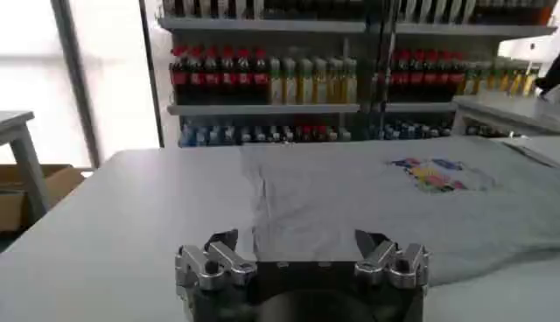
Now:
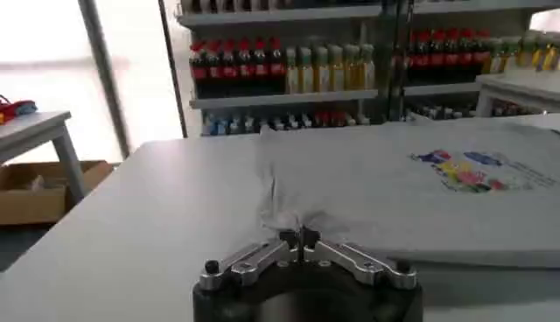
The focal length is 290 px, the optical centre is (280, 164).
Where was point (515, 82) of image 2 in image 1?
[487, 104]
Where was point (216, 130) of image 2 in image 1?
[195, 138]
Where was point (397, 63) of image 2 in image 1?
[379, 80]
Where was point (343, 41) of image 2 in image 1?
[327, 55]
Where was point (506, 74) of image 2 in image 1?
[478, 96]
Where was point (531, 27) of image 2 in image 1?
[499, 53]
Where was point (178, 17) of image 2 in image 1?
[159, 18]
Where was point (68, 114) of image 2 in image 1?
[30, 114]
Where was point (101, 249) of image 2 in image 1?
[61, 280]
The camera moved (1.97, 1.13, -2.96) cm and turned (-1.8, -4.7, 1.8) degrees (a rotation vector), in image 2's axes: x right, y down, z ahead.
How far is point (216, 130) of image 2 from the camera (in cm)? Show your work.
Same point in image 1: (195, 138)
Lens distortion: small
Without the rotation = (195, 138) rotated by (1.8, 4.7, -1.8) degrees = (219, 132)
Parallax in x = 219 - 216 = 3 px, too small to triangulate
Estimated depth ≈ 148.9 cm
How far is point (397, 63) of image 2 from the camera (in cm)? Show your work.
Same point in image 1: (379, 80)
Lens distortion: small
Without the rotation = (379, 80) rotated by (1.8, 4.7, -1.8) degrees = (405, 64)
Parallax in x = 405 - 397 = 8 px, too small to triangulate
Estimated depth ≈ 124.0 cm
